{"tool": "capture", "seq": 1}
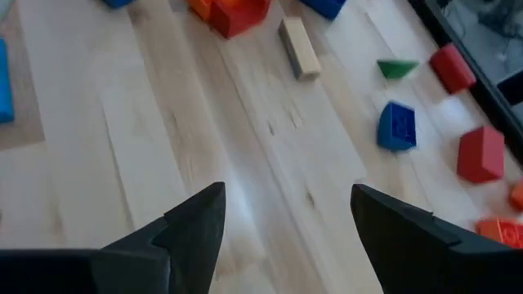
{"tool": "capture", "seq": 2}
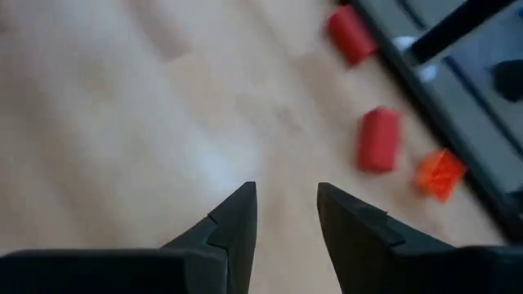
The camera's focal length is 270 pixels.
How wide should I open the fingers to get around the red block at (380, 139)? To fit around the red block at (380, 139), the fingers should spread 0.042 m.
